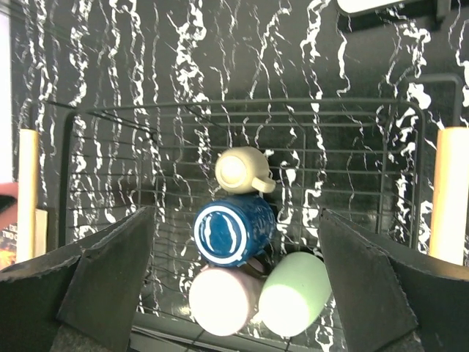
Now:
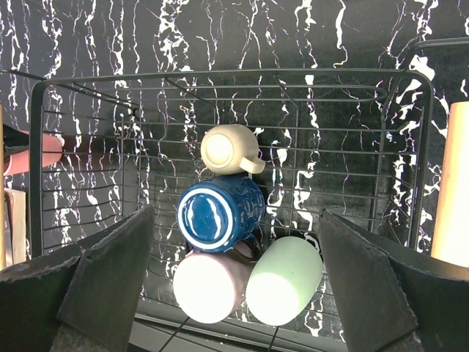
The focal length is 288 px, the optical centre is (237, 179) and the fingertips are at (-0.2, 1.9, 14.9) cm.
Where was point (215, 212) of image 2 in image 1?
[229, 228]
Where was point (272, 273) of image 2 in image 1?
[283, 285]
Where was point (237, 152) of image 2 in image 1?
[249, 173]
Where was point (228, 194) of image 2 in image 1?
[241, 212]
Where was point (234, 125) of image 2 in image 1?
[245, 147]
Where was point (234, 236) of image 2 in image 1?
[247, 251]
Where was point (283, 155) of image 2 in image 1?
[292, 175]
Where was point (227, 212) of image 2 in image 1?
[241, 228]
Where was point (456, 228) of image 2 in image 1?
[448, 238]
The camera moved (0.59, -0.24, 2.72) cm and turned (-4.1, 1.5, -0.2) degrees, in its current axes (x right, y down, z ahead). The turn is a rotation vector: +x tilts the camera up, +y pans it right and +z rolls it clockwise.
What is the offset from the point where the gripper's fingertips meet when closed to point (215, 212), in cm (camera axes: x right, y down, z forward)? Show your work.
Same point in image 1: (229, 228)
Lens distortion: small
With the camera's turn undone = (229, 228) rotated by (4.1, -1.5, 0.2) degrees = (221, 207)
Disparity in x = 221 - 215 = 6 px, too small to triangulate
Depth by eye ≈ 32.0 cm
Right of the camera = (x - centre x) · depth / focal length = (215 - 237) · 32.0 / 288 = -2.4 cm
Down from the camera = (y - centre y) · depth / focal length = (212 - 179) · 32.0 / 288 = 3.7 cm
From the fingertips = (right, down, depth) - fingertips = (-2.4, 3.7, 32.0) - (-0.2, 1.9, 14.9) = (-2.2, 1.8, 17.1) cm
Between the fingers? no
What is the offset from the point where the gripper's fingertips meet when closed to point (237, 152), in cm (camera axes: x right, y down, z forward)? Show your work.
Same point in image 1: (249, 173)
Lens distortion: small
With the camera's turn undone = (249, 173) rotated by (4.1, -1.5, 0.2) degrees = (242, 152)
Disparity in x = 242 - 237 = 5 px, too small to triangulate
Depth by eye ≈ 33.9 cm
Right of the camera = (x - centre x) · depth / focal length = (237 - 237) · 33.9 / 288 = 0.0 cm
Down from the camera = (y - centre y) · depth / focal length = (152 - 179) · 33.9 / 288 = -3.2 cm
From the fingertips = (right, down, depth) - fingertips = (0.0, -3.2, 33.9) - (-0.2, 1.9, 14.9) = (0.2, -5.1, 19.0) cm
Between the fingers? no
